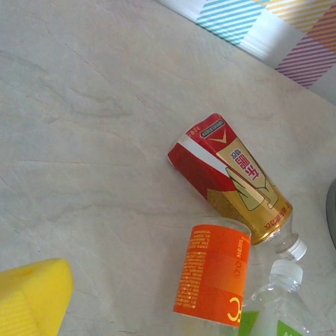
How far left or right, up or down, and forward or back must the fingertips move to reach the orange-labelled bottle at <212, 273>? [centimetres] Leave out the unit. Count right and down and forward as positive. [+0.4, +10.5, +9.7]
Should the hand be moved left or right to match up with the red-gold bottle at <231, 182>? right
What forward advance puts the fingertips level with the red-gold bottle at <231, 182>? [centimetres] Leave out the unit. 17.3
